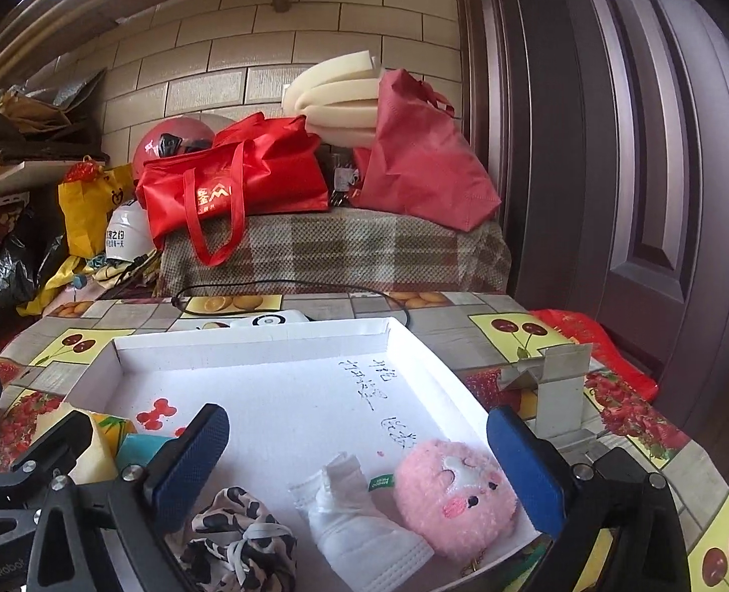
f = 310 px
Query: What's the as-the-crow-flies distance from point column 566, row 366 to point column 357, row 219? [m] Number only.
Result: 0.448
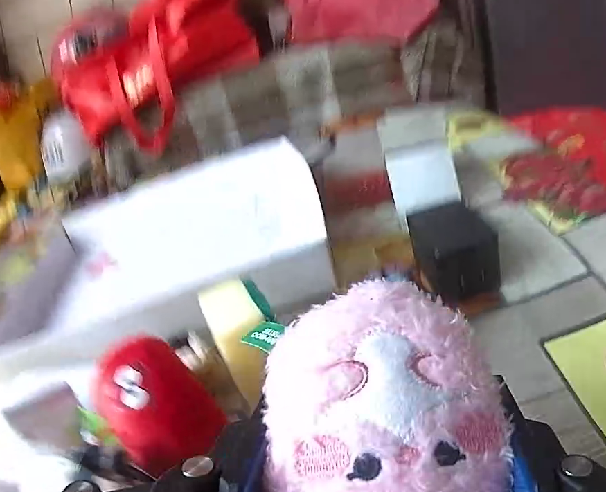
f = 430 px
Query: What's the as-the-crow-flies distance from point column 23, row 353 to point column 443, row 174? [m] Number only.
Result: 0.359
